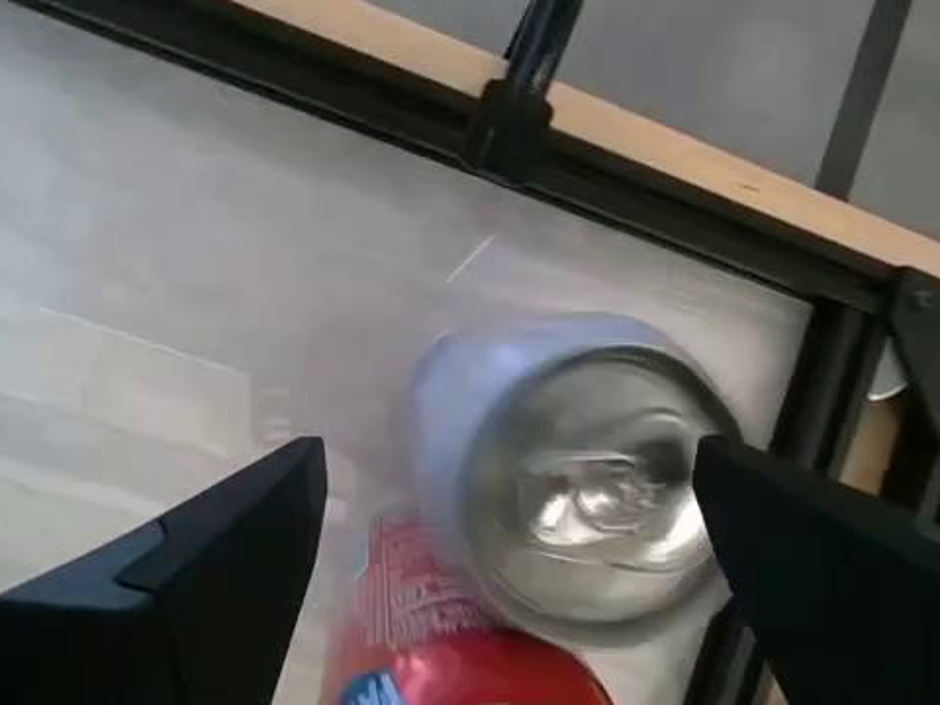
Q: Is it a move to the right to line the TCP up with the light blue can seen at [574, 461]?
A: yes
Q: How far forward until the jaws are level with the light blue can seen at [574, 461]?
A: about 0.5 cm
